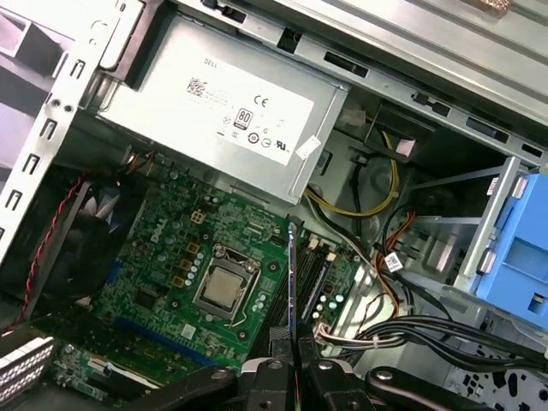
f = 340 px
> So how far away from us is the point at (253, 131) in this picture (inches)? Digits only.
8.1
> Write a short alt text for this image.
A robot gripper over the exposed insides of a desktop computer.
> Which of the point at (326, 24) or the processor at (224, 287) is the shorter distance from the camera?
point at (326, 24)
> Next, the distance between the point at (448, 373) and the processor at (224, 287). Report lengths in inches. Digits only.
10.2
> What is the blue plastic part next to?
It is next to the metal frame on the right side of the case.
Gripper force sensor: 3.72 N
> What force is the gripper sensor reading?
3.72 N
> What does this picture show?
It shows the inside of an open desktop computer case, with a green circuit board, a metal power supply, bundles of cables and a black gripper reaching in from the bottom edge.
